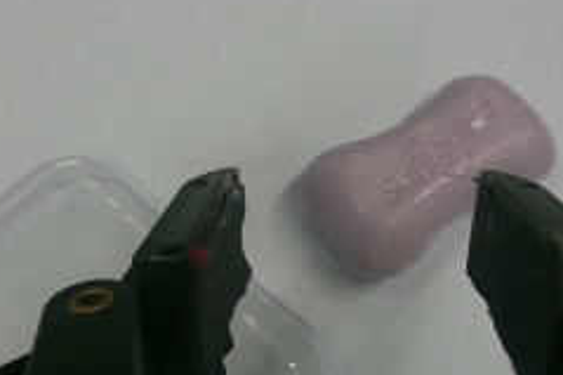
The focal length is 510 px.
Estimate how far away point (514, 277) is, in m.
0.085
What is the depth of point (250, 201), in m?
0.197
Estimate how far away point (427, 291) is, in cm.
18.2
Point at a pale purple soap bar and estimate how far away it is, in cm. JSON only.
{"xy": [427, 170], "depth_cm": 17.0}
